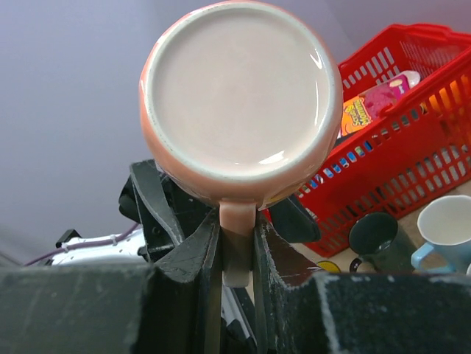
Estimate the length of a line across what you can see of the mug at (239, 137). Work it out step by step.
True size ≈ 7.1 cm
Edges: (141, 75), (308, 180)
Apparent size = sqrt((308 - 141)^2 + (180 - 75)^2) = 197 px
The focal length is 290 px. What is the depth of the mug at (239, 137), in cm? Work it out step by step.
Distance = focal length * true size / apparent size = 290 * 7.1 / 197 = 10.5 cm
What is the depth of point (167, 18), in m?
0.679
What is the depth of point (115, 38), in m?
0.660
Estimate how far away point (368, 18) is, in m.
0.711
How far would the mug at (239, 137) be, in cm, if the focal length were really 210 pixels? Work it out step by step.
Distance = focal length * true size / apparent size = 210 * 7.1 / 197 = 7.6 cm
